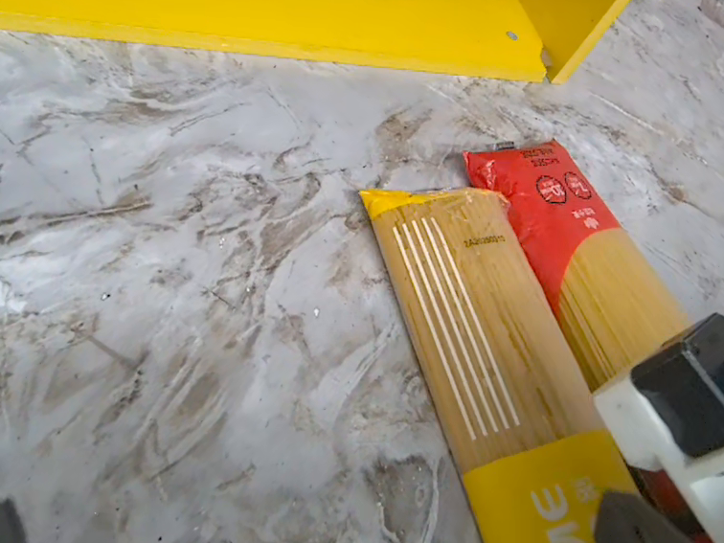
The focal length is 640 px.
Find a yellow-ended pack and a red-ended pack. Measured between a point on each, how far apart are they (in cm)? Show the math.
Yellow-ended pack: at (472, 337), depth ≈ 32.6 cm
Red-ended pack: at (592, 267), depth ≈ 37.0 cm
Difference in the image plane ≈ 8.4 cm
Depth difference = 37.0 - 32.6 = 4.4 cm
Distance = √(difference in the image plane² + depth difference²) = √(8.4² + 4.4²) = 9.5 cm
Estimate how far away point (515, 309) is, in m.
0.335
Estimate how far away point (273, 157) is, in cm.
38.0
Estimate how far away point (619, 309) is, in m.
0.358
